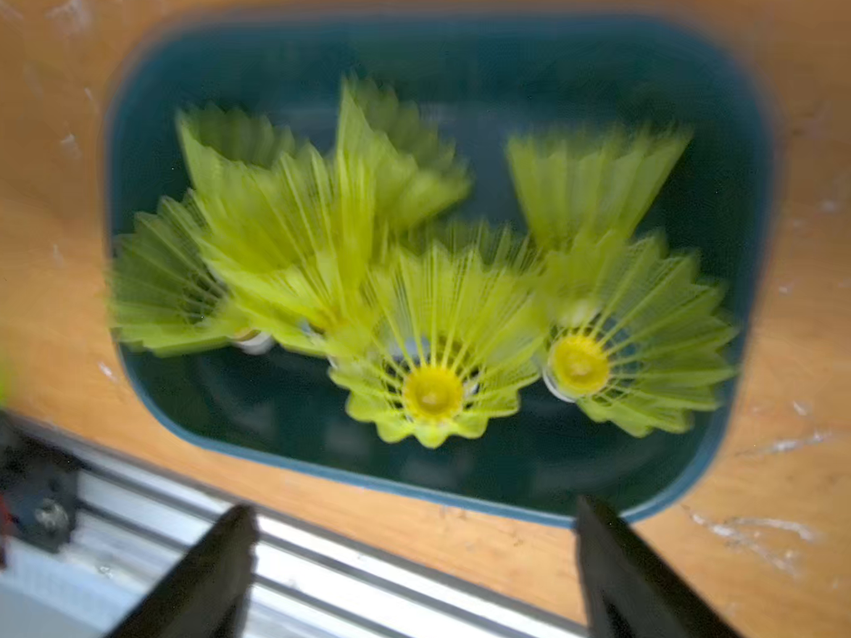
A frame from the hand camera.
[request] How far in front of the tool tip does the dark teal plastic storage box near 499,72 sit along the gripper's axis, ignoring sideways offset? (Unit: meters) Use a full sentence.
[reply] Along where the gripper points, the separation between its tips and the dark teal plastic storage box near 499,72 is 0.121 m.
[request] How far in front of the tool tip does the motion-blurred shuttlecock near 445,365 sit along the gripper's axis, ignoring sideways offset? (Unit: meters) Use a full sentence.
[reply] Along where the gripper points, the separation between its tips and the motion-blurred shuttlecock near 445,365 is 0.055 m.
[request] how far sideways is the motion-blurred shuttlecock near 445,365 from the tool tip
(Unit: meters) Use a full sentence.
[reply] Compared with the fingertips, the motion-blurred shuttlecock near 445,365 sits off to the side by 0.014 m right.
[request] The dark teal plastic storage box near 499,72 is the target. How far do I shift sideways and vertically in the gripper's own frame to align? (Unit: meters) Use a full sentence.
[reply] To line the gripper up with the dark teal plastic storage box near 499,72 in its own frame, it should move 0.037 m right and 0.087 m up.
